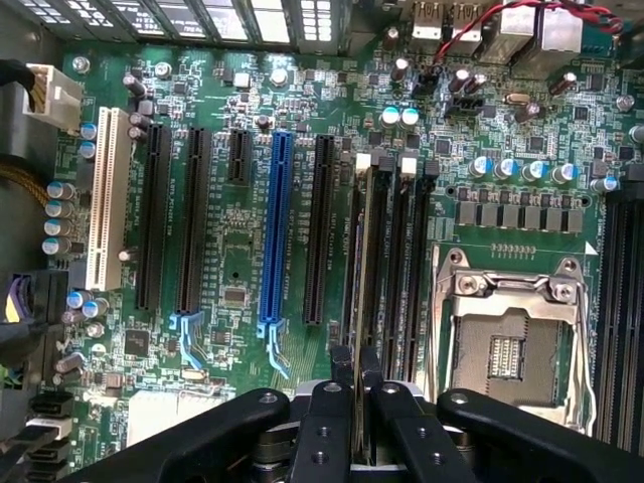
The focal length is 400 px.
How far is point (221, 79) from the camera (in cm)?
19.5
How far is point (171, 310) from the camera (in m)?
0.196
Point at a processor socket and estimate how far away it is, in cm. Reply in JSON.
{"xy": [508, 348], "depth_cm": 19.0}
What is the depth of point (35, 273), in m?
0.178
